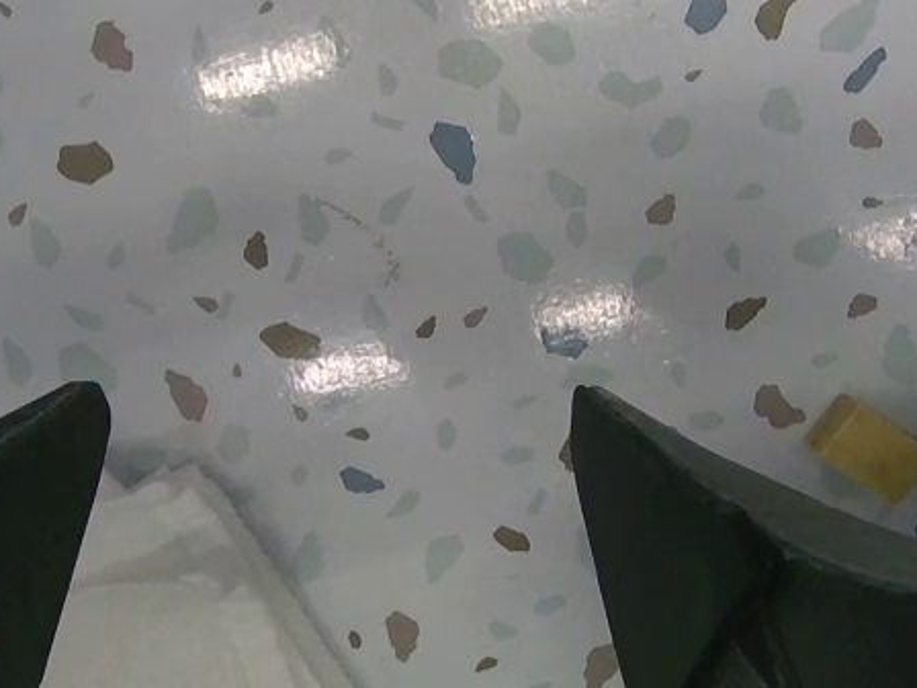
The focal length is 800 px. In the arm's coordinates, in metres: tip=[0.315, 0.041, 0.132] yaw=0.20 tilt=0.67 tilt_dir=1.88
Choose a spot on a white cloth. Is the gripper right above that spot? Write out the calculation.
White cloth: at (187, 652)
Spot straight below the gripper: (380, 278)
Gap right in the picture ~ -0.062 m
Gap up in the picture ~ -0.125 m
Picture right, in the arm's axes = (cos(yaw), sin(yaw)) = (cos(0.20), sin(0.20)) = (0.980, 0.199)
Picture up, in the arm's axes = (-sin(yaw), cos(yaw)) = (-0.199, 0.980)
Move = gap right * picture right + gap up * picture up = -0.062 * (0.980, 0.199) + (-0.125) * (-0.199, 0.980) = (-0.036, -0.135) m
Target = tip + move = (0.315, 0.041) + (-0.036, -0.135) = (0.279, -0.094) m
Distance to move = sqrt((-0.036)**2 + (-0.135)**2) = 0.140 m
Lined up (within 0.02 m)? 0.140 >= 0.02, so no
